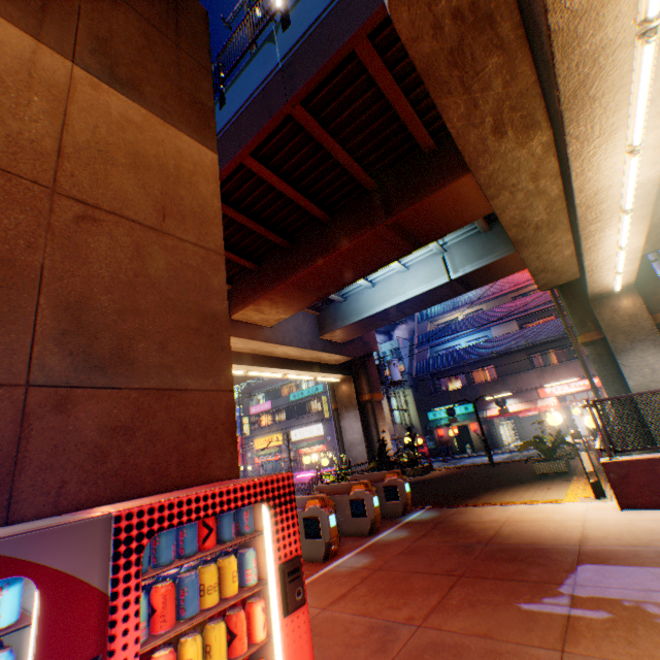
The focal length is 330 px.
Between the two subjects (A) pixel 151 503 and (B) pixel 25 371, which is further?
(B) pixel 25 371

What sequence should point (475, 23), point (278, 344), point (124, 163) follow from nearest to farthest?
point (124, 163) → point (475, 23) → point (278, 344)

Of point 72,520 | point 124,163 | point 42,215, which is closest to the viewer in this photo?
point 72,520

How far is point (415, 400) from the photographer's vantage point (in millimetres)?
34406

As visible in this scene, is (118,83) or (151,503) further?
(118,83)

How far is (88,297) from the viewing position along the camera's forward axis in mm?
2467

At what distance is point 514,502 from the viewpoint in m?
8.67

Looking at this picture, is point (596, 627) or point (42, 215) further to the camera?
point (596, 627)

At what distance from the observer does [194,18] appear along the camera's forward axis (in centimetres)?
482

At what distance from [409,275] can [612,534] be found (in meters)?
10.8

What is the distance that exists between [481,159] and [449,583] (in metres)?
7.33

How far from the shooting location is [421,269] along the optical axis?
14.2 meters

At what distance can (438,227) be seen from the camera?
9719mm

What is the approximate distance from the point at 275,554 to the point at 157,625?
66 centimetres

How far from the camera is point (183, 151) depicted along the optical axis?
3.74 m

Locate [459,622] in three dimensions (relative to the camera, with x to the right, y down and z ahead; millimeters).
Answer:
(1511, 3414, 3854)

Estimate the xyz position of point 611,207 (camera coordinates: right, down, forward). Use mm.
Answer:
(6437, -2799, 7559)

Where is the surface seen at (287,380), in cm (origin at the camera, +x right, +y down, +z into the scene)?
(-568, 664, 4381)

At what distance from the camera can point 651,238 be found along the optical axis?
10883 millimetres

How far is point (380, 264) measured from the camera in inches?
441

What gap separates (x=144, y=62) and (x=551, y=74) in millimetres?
5111

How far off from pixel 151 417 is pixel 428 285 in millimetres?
12915

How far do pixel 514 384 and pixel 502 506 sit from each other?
20337 mm
